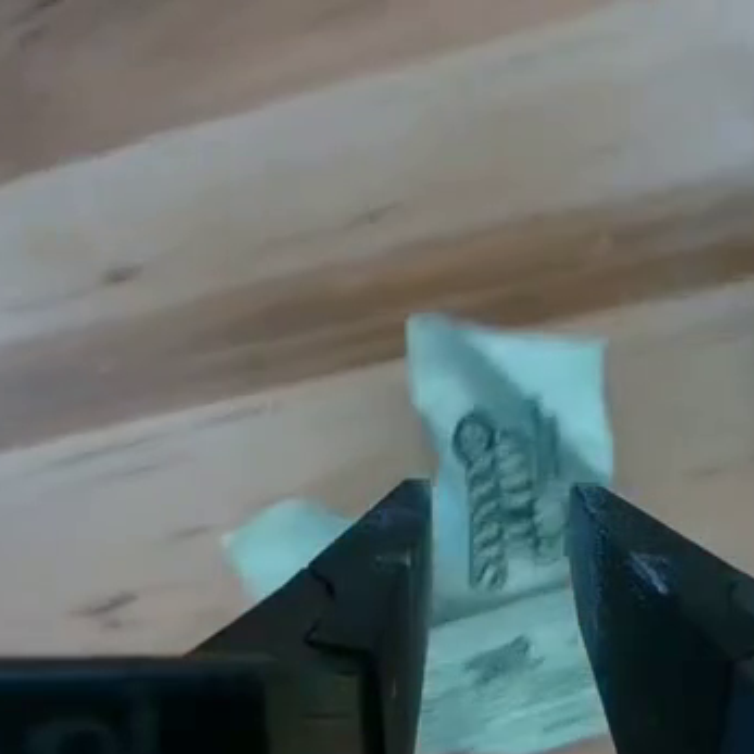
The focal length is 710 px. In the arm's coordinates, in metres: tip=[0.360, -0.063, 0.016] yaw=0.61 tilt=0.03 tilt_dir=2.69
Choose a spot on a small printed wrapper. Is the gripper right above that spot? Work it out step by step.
Small printed wrapper: at (509, 511)
Going straight down, the gripper lands at: (506, 494)
Error right in the image ≈ 0.001 m
Error up in the image ≈ -0.004 m
Image right, in the arm's axes = (cos(yaw), sin(yaw)) = (cos(0.61), sin(0.61)) = (0.820, 0.573)
Image up, in the arm's axes = (-sin(yaw), cos(yaw)) = (-0.573, 0.820)
Move = error right * image right + error up * image up = 0.001 * (0.820, 0.573) + (-0.004) * (-0.573, 0.820) = (0.003, -0.003) m
New position = tip + move = (0.360, -0.063) + (0.003, -0.003) = (0.363, -0.066) m
Length of the move = sqrt(0.003^2 + (-0.003)^2) = 0.004 m
Lined up (within 0.02 m)? 0.004 < 0.02, so yes
